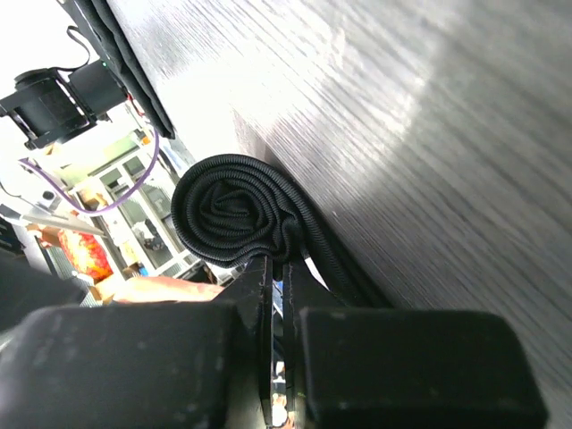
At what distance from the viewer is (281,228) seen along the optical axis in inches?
5.03

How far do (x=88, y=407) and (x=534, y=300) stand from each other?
0.060 metres

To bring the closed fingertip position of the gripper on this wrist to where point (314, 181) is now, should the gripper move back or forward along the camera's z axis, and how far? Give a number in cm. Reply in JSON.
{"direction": "back", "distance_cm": 4.4}

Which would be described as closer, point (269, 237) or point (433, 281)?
point (433, 281)

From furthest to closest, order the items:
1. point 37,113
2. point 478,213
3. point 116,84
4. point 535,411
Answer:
point 116,84 > point 37,113 > point 478,213 > point 535,411

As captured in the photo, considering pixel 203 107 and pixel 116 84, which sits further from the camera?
pixel 116 84

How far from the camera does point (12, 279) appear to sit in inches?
6.71

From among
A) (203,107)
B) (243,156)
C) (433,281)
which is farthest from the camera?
(203,107)

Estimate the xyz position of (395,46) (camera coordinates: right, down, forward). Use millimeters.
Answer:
(15, -23, 47)

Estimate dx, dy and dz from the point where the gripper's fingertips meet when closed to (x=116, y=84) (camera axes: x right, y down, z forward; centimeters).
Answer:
(-22.9, -19.4, 32.2)

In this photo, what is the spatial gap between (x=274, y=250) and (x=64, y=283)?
0.112 meters

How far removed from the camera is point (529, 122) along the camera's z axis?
38 mm

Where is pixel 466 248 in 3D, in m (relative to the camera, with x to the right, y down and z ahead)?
(0.031, 0.006, 0.061)

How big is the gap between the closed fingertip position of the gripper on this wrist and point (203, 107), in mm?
89

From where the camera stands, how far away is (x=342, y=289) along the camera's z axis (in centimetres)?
11.6

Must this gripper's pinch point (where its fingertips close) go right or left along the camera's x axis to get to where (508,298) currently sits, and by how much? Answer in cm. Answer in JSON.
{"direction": "right", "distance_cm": 4.0}

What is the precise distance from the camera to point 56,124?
436 millimetres

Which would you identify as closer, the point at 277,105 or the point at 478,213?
the point at 478,213

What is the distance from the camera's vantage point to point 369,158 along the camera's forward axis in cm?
7.0

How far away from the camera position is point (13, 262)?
0.583 feet

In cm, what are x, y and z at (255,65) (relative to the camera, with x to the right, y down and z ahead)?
(-0.8, -3.9, 9.1)

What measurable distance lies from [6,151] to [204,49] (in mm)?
441

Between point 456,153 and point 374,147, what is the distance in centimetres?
1.9

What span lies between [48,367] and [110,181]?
3708mm

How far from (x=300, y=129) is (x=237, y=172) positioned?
4.5 cm

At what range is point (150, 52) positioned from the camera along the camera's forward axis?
215 millimetres

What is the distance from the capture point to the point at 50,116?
1.412ft
